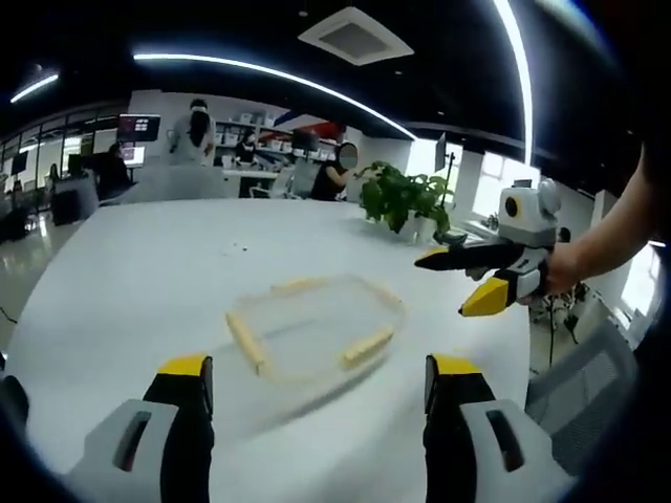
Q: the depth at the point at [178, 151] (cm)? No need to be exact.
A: 179cm
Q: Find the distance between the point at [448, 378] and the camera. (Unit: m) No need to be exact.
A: 0.07m
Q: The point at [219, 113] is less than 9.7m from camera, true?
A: yep
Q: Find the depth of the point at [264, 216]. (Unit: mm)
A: 768mm
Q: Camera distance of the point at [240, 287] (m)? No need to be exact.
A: 0.33m
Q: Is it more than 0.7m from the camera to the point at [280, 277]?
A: nope
